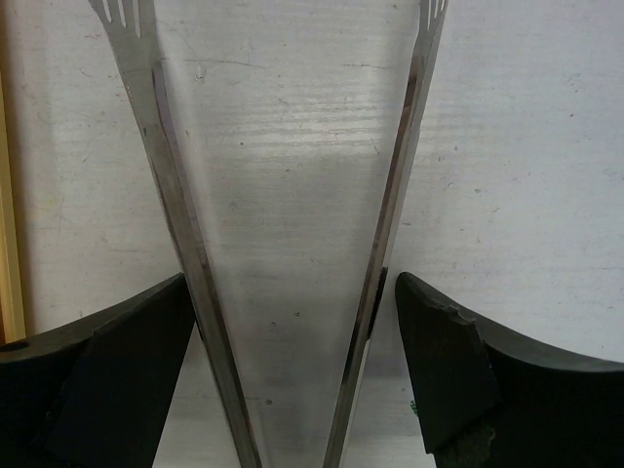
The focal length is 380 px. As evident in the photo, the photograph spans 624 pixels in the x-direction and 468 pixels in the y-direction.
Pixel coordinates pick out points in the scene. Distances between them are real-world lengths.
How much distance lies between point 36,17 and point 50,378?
135 millimetres

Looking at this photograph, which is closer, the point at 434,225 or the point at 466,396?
the point at 466,396

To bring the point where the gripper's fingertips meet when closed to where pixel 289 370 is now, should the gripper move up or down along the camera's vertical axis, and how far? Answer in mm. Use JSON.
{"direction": "down", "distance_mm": 37}

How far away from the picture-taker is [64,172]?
145mm

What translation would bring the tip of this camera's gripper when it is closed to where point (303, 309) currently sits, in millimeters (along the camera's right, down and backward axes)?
(3, 11, -4)

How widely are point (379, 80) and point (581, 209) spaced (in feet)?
0.299

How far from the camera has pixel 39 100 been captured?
0.141m

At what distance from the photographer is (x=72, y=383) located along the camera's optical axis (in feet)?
0.242

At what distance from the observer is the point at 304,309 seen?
0.153 m

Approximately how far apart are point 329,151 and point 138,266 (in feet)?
0.286

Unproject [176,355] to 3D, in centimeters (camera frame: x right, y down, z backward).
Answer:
(-4.6, 4.0, -13.0)

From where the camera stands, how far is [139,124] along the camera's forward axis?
0.142 m

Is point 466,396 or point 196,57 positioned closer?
point 466,396

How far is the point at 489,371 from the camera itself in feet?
0.243

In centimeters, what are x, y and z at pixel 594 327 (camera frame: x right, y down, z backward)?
(11.4, 3.5, -15.2)

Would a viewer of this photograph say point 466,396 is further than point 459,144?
No

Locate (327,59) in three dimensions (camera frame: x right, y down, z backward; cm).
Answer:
(0.5, -6.5, -13.7)

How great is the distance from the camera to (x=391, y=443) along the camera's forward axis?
16.3 cm

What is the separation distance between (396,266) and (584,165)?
3.13 inches

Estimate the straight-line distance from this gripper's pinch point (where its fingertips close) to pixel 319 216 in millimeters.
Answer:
27

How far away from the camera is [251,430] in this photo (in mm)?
163

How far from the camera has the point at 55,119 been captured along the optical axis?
142mm

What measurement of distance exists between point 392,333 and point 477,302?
36 millimetres

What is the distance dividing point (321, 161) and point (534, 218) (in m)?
0.085

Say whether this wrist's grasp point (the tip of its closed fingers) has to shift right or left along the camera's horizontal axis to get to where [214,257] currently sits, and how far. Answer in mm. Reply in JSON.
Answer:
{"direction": "left", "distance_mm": 32}
